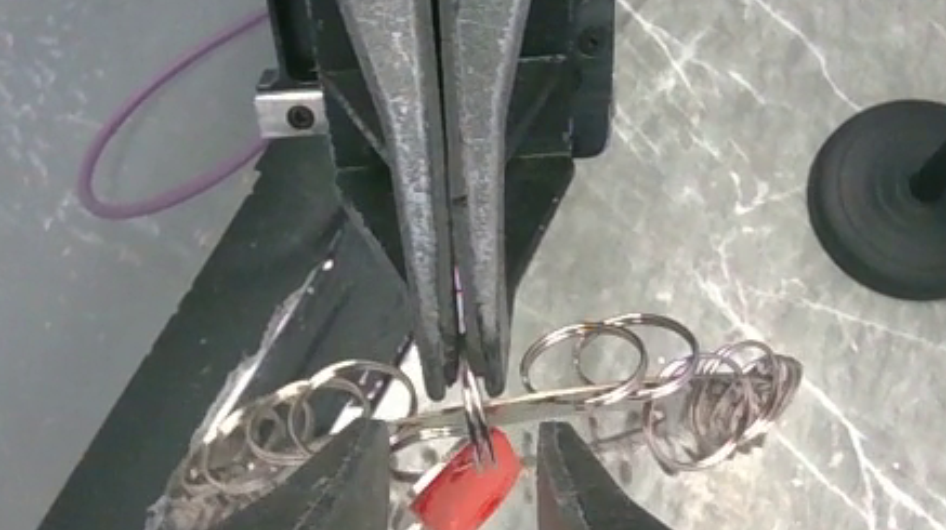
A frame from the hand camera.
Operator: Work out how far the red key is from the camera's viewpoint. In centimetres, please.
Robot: 14.9 cm
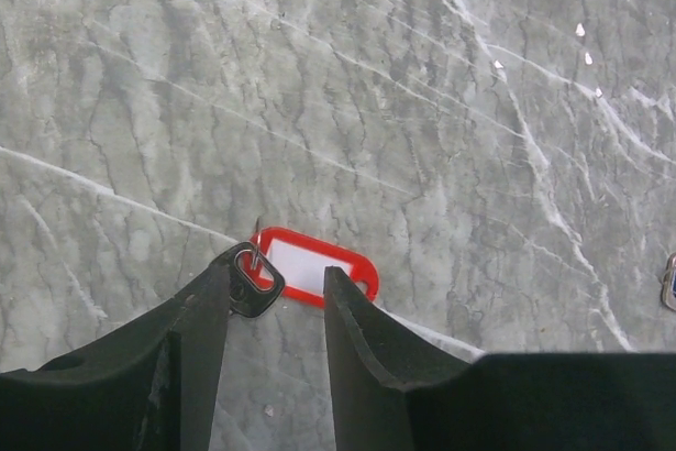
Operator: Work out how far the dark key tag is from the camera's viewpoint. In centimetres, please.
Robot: 16.3 cm
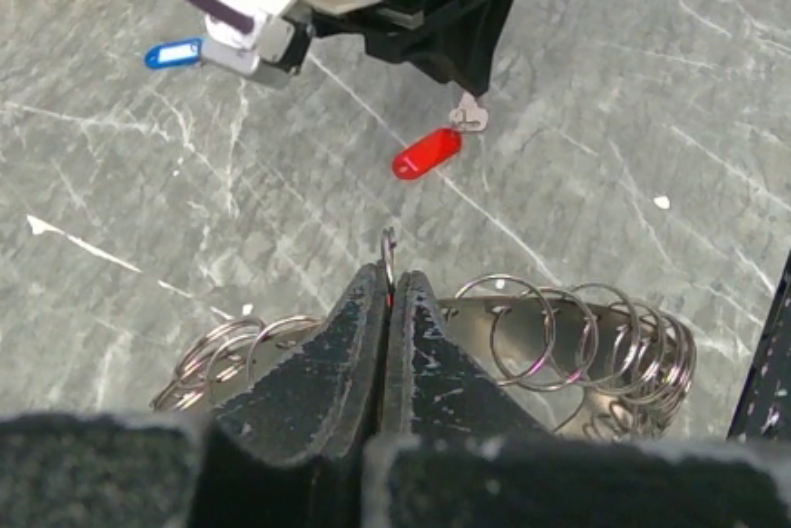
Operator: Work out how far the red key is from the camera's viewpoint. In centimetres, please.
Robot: 49.4 cm
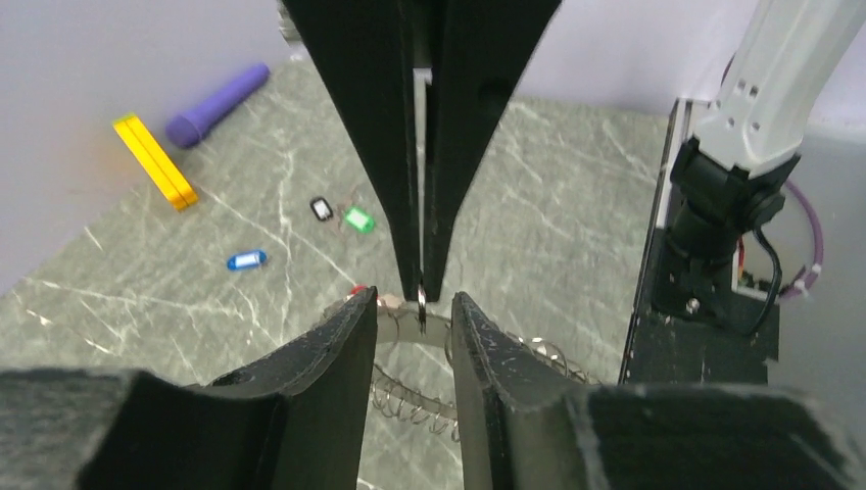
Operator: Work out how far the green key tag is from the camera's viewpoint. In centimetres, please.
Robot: 55.8 cm
